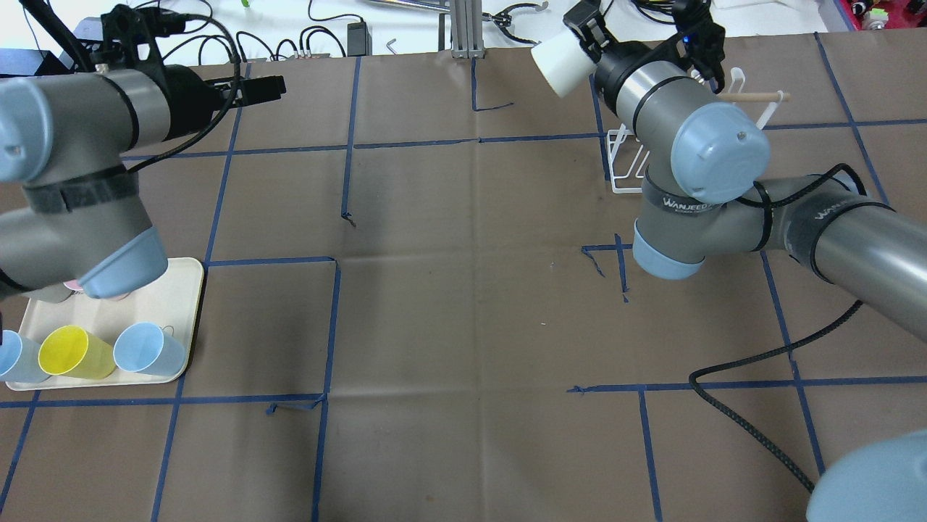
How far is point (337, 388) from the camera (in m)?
0.800
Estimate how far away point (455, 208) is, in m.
0.919
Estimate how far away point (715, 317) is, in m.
0.815
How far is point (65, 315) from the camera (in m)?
0.875
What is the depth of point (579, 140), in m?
0.973
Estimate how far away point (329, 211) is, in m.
0.939
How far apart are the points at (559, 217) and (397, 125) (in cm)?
37.2
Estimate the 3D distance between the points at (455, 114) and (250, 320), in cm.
54.8
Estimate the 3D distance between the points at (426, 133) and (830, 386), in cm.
80.3
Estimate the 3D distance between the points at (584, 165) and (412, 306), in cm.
41.2
